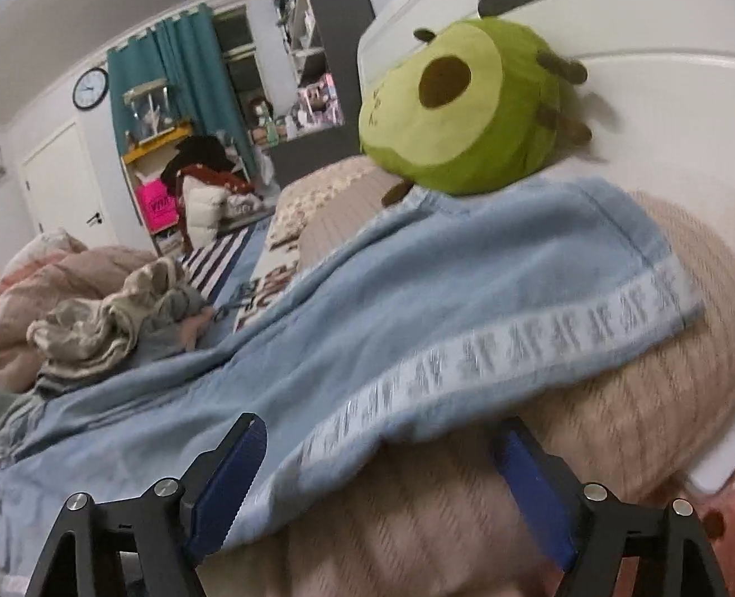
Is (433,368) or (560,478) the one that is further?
(433,368)

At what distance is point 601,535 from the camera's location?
47 mm

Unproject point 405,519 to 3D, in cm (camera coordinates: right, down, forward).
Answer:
(1.3, 7.8, 10.3)

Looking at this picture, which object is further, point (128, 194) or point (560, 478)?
point (128, 194)

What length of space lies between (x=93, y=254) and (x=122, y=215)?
7.487 feet

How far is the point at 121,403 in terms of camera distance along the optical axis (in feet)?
0.923

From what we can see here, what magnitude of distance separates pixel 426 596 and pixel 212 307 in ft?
1.800

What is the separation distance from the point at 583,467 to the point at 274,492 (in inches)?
4.38

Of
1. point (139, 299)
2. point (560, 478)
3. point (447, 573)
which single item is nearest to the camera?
point (560, 478)

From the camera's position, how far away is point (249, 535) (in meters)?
0.102

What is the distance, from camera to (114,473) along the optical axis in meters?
0.218

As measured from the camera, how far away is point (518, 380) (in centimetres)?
10.1

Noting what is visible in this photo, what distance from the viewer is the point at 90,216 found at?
2.405 m

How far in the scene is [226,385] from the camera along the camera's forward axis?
0.817 ft

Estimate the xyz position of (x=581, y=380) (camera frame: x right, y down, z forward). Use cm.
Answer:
(7.6, 2.8, 10.2)

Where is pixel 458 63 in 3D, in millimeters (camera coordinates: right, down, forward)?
(114, -307, 359)

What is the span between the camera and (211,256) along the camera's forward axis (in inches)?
39.17

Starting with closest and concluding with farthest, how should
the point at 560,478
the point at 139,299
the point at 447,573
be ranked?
1. the point at 560,478
2. the point at 447,573
3. the point at 139,299

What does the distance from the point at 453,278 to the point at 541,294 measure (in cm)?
5.1

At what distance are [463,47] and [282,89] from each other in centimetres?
276.7

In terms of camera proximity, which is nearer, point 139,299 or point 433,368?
point 433,368

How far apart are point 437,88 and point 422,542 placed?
470mm

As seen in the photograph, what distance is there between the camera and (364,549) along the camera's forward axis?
0.103 m
